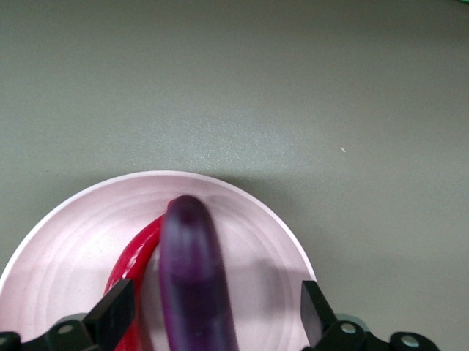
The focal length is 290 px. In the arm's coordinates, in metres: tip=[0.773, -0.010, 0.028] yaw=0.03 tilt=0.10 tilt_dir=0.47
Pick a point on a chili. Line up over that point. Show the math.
Chili: at (135, 257)
Where the gripper would land: (218, 285)
Gap right in the image ≈ -0.051 m
Gap up in the image ≈ 0.014 m
Image right, in the arm's axes = (cos(yaw), sin(yaw)) = (cos(0.03), sin(0.03)) = (1.000, 0.030)
Image up, in the arm's axes = (-sin(yaw), cos(yaw)) = (-0.030, 1.000)
Move = gap right × image right + gap up × image up = -0.051 × (1.000, 0.030) + 0.014 × (-0.030, 1.000) = (-0.051, 0.012) m
New position = tip + move = (0.773, -0.010) + (-0.051, 0.012) = (0.722, 0.002) m
Distance to move = √((-0.051)² + 0.012²) = 0.052 m
Lined up before moving (within 0.02 m)? 0.052 ≥ 0.02, so no
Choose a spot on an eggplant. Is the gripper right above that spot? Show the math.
Eggplant: at (194, 277)
Where the gripper would land: (218, 285)
Gap right in the image ≈ -0.013 m
Gap up in the image ≈ 0.008 m
Image right, in the arm's axes = (cos(yaw), sin(yaw)) = (cos(0.03), sin(0.03)) = (1.000, 0.030)
Image up, in the arm's axes = (-sin(yaw), cos(yaw)) = (-0.030, 1.000)
Move = gap right × image right + gap up × image up = -0.013 × (1.000, 0.030) + 0.008 × (-0.030, 1.000) = (-0.013, 0.008) m
New position = tip + move = (0.773, -0.010) + (-0.013, 0.008) = (0.760, -0.002) m
Distance to move = √((-0.013)² + 0.008²) = 0.015 m
Lined up (within 0.02 m)? 0.015 < 0.02, so yes
